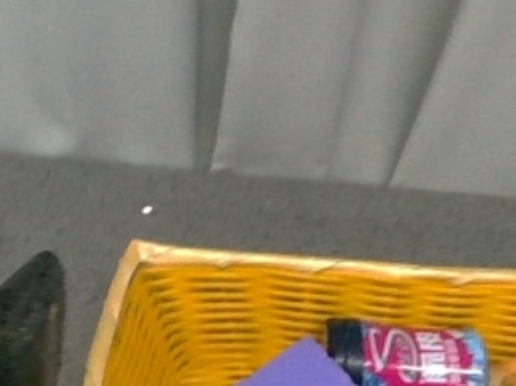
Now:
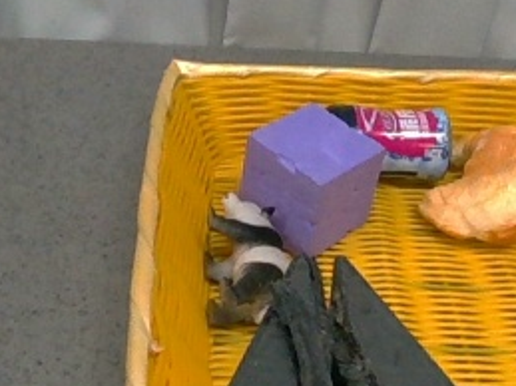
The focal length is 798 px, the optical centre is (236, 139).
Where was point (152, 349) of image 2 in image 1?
out of view
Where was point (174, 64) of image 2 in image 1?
[133, 245]
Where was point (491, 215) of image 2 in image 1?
out of view
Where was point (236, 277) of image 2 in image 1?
out of view
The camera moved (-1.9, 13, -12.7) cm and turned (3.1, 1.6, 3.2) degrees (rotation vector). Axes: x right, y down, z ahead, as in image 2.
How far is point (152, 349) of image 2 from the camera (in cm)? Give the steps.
In image 1: out of view, so can't triangulate
Estimated depth ≈ 32.9 cm
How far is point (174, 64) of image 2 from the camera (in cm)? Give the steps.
In image 1: (133, 245)
Lens distortion: small
With the camera's turn undone = (133, 245) rotated by (-3.1, -1.6, -3.2) degrees = (117, 296)
Shift in y = 296 - 64 = 232 px
Pixels from centre = 296 - 139 = 157 px
Depth = (focal length * move down - pixels from centre * move ahead) / shift = (798 * 13 - 157 * (-12.7)) / 232 = (10374 - (-1993.9)) / 232 = 12367.9 / 232 = 53.3 cm
